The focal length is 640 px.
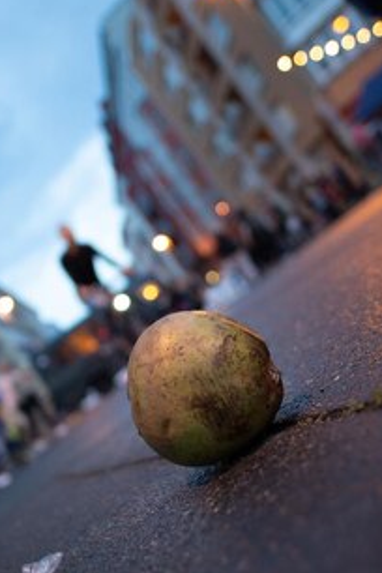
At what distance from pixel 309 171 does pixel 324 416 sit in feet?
108

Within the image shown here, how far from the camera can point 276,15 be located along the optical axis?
101 ft

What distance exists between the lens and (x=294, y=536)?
116 centimetres

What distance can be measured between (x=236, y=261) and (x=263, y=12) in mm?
14879

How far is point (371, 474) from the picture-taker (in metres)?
1.21

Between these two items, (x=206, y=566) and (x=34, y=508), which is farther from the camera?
(x=34, y=508)

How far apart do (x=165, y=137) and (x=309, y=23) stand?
932 inches

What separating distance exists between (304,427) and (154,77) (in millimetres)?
46983

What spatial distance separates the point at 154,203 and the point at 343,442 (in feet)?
186

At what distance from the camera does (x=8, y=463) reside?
1720cm

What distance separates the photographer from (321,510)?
1197 millimetres

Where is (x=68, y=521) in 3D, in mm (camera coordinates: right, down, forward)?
(-569, 1090, 2870)

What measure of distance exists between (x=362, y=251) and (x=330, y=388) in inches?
126

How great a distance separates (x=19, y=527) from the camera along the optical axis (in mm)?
4025

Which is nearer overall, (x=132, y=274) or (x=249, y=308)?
(x=249, y=308)

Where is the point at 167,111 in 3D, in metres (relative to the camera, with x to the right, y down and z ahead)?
(-1.65, -12.20, 46.71)

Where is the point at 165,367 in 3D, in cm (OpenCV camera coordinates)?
(-7, 22, 170)

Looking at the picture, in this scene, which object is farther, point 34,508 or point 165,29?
point 165,29

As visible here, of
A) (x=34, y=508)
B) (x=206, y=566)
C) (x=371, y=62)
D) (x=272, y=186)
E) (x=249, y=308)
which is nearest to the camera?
(x=206, y=566)

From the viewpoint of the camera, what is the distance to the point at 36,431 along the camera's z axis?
2111 cm

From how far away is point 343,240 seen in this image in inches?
312

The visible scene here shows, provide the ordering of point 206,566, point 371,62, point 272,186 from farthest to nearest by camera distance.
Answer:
point 272,186
point 371,62
point 206,566

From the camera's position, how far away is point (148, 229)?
220 feet
